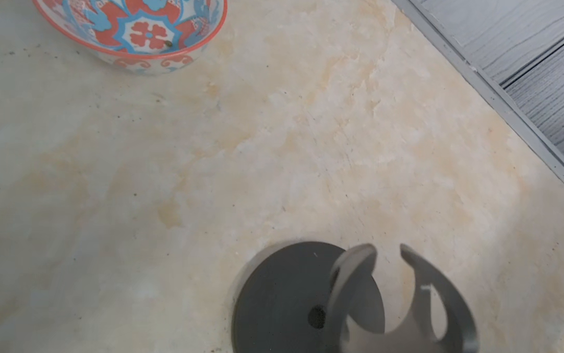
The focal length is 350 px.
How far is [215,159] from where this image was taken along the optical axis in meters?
0.313

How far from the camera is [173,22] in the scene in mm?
344

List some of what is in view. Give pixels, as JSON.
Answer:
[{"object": "matte black forked clip", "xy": [400, 339]}]

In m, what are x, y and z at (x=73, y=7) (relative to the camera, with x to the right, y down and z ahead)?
(-0.143, -0.114, 0.310)

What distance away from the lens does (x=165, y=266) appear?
277 mm

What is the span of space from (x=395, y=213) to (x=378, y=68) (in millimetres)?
160

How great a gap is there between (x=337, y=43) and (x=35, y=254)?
302mm

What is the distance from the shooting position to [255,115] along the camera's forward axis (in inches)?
13.20

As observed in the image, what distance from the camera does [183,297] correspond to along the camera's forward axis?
0.270 metres

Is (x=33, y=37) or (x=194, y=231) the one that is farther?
(x=33, y=37)

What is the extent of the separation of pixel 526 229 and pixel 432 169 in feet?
0.403

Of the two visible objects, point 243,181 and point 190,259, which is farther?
point 243,181

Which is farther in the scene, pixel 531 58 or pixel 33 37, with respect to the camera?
pixel 531 58

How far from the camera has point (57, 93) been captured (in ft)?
1.043

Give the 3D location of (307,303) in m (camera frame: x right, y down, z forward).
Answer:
(0.020, 0.088, 0.260)

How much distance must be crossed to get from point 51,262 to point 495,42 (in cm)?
51.8

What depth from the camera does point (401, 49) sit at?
39.9 cm

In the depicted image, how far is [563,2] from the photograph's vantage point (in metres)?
0.355
